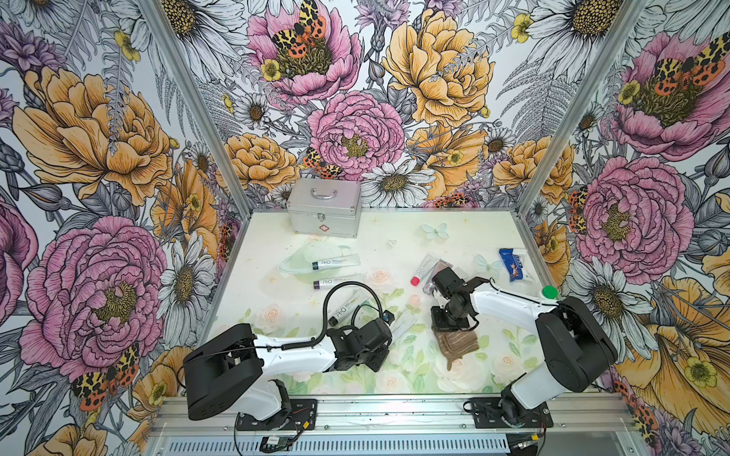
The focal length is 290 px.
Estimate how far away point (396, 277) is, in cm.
101.8
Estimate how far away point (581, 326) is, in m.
0.500
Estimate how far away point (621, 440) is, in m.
0.723
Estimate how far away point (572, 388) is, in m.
0.465
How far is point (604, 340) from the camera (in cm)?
47.1
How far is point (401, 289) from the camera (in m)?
0.995
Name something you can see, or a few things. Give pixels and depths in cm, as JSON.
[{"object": "pink cap toothpaste tube", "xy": [430, 260], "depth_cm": 106.6}, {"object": "blue bandage packet", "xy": [514, 265], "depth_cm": 101.9}, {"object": "dark green cap toothpaste tube", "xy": [342, 261], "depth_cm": 105.4}, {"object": "aluminium front rail", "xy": [615, 431], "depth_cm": 73.6}]
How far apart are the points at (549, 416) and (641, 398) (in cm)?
22.5
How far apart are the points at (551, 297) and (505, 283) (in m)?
0.166
